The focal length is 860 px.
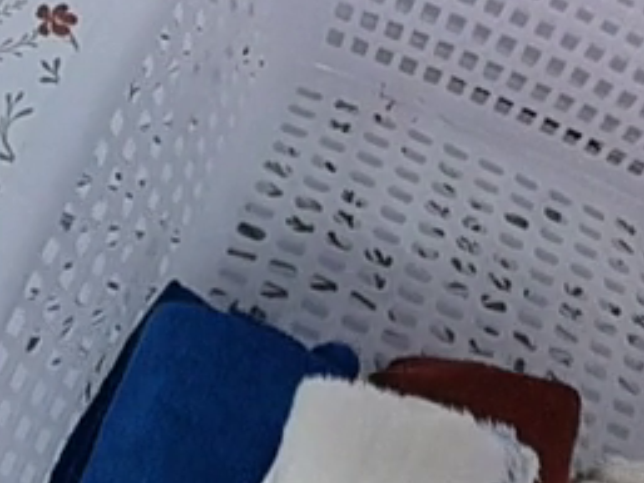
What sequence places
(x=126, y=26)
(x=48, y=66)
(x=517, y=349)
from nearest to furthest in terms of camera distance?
(x=126, y=26), (x=517, y=349), (x=48, y=66)

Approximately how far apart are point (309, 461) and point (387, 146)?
17.0 cm

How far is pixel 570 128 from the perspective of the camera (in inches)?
13.14

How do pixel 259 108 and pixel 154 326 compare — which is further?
pixel 259 108

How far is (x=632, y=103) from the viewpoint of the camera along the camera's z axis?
1.044 feet

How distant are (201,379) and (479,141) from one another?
6.57 inches

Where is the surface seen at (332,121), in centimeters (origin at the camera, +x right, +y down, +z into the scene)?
(0.4, -4.8, 33.8)

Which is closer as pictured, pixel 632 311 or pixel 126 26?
pixel 126 26

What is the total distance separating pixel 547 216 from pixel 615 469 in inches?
4.83

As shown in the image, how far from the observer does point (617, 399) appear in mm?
312

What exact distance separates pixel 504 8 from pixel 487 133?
0.058m

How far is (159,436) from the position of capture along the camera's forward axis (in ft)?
0.751

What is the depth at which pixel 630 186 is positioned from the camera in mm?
343

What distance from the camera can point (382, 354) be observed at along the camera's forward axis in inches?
11.93

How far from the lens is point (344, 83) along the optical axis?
1.131ft

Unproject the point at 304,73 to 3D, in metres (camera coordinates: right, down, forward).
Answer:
(-0.007, -0.068, 0.342)

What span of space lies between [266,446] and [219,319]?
0.039m

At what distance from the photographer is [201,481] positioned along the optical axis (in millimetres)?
225

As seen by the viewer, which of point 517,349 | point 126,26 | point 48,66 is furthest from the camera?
point 48,66

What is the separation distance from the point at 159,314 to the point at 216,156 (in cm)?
7.8

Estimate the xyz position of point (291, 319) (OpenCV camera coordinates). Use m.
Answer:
(-0.011, 0.028, 0.303)

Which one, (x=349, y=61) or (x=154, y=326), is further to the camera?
(x=349, y=61)

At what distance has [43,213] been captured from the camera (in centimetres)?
20.3
